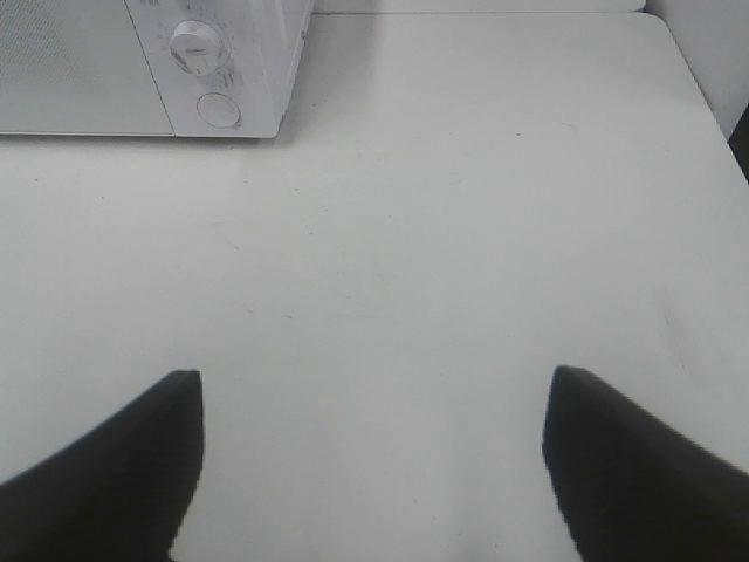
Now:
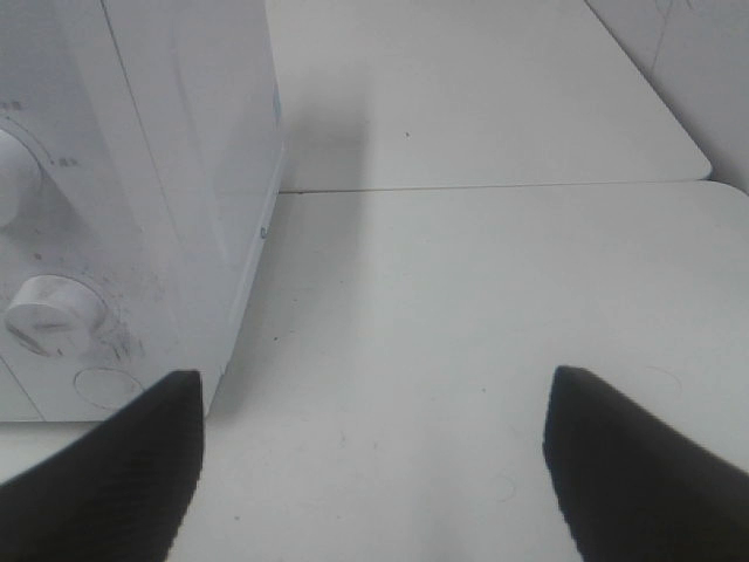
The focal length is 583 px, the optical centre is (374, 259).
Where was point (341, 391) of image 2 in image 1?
[358, 133]
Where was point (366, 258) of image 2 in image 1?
[377, 58]
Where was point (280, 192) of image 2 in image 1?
[313, 12]
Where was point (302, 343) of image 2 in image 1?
[332, 107]
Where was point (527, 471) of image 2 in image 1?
[471, 172]
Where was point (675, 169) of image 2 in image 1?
[619, 3]
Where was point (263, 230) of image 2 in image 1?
[303, 32]
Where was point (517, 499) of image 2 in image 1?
[463, 184]
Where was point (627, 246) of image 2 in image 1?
[568, 54]
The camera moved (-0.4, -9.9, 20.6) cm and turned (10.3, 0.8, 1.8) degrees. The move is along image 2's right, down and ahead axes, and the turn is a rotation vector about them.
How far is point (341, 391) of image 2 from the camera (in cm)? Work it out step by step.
In image 1: (358, 133)
Lens distortion: small
Without the rotation = (358, 133) rotated by (-10.3, -0.8, -1.8) degrees = (348, 240)
Disparity in y = 240 - 391 = -151 px
Pixels from centre = 240 - 259 = -19 px
Depth = (focal length * move down - pixels from centre * move ahead) / disparity = (583 * (-9.9) - (-19) * 20.6) / (-151) = (-5771.7 - (-391.4)) / (-151) = -5380.3 / (-151) = 35.6 cm
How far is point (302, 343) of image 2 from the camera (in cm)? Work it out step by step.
In image 1: (332, 107)
Lens distortion: small
Without the rotation = (332, 107) rotated by (-10.3, -0.8, -1.8) degrees = (322, 216)
Disparity in y = 216 - 343 = -127 px
Pixels from centre = 216 - 259 = -43 px
Depth = (focal length * move down - pixels from centre * move ahead) / disparity = (583 * (-9.9) - (-43) * 20.6) / (-127) = (-5771.7 - (-885.8)) / (-127) = -4885.9 / (-127) = 38.5 cm
